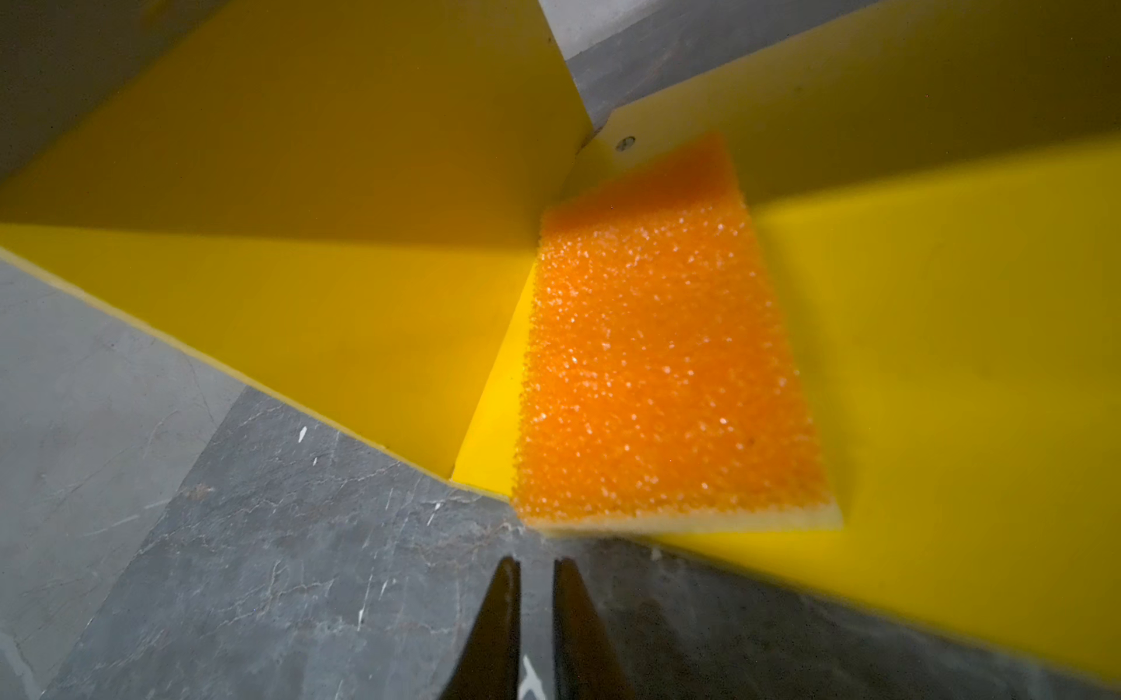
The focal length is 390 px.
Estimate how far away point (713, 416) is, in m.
0.09
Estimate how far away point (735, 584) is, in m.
0.10
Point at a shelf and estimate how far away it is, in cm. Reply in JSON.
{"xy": [909, 365], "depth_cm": 8.8}
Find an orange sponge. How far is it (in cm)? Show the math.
Pixel: (655, 365)
Edges: (521, 409), (783, 327)
Size in pixels = sqrt((783 - 521)^2 + (409 - 327)^2) = 275 px
Actual size ≈ 6.9 cm
Depth = focal length * actual size / size in pixels = 390 * 6.9 / 275 = 9.8 cm
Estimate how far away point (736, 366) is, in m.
0.09
